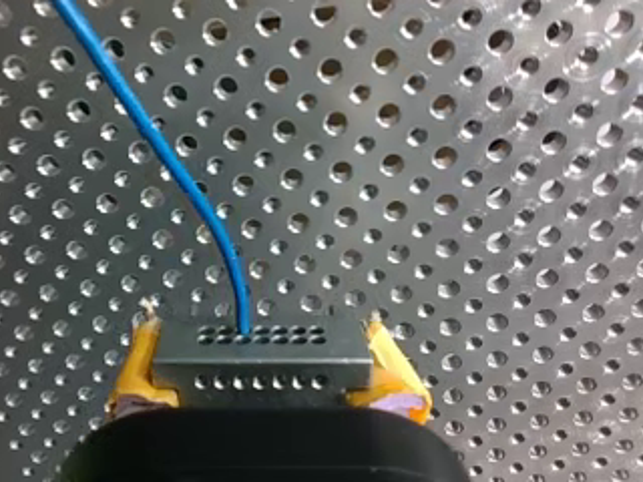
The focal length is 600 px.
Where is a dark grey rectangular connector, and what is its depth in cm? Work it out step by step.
Position in the image: (292, 366)
Edges: (153, 362), (370, 362)
Size in the image = 370 - 153 = 217 px
True size ≈ 4.3 cm
Distance = focal length · true size / size in the image = 600 · 4.3 / 217 = 11.9 cm
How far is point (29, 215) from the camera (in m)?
0.268
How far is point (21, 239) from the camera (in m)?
0.273
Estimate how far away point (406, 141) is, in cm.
23.7
